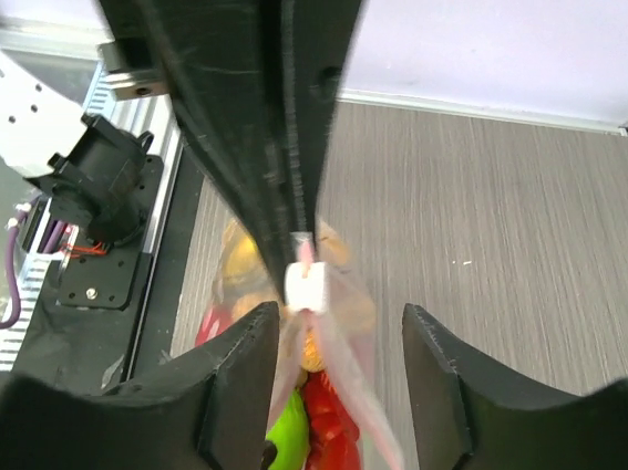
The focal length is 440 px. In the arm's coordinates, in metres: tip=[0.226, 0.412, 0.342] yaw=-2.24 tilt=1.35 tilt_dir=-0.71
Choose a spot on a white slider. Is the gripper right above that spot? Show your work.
White slider: at (305, 288)
Going straight down, the gripper lands at: (293, 424)
Offset right in the picture: about -0.013 m (measured in the arm's xy plane; from this camera angle, the point appears right of the landing spot)
Offset up in the picture: about 0.001 m
Picture right, in the arm's axes = (cos(yaw), sin(yaw)) = (cos(-2.24), sin(-2.24)) = (-0.620, -0.784)
Picture up, in the arm's axes = (-sin(yaw), cos(yaw)) = (0.784, -0.620)
Move = offset right * picture right + offset up * picture up = -0.013 * (-0.620, -0.784) + 0.001 * (0.784, -0.620) = (0.009, 0.010) m
Target = tip + move = (0.226, 0.412) + (0.009, 0.010) = (0.235, 0.422) m
Length of the move = sqrt(0.009^2 + 0.010^2) = 0.013 m
Lined up (within 0.02 m)? 0.013 < 0.02, so yes
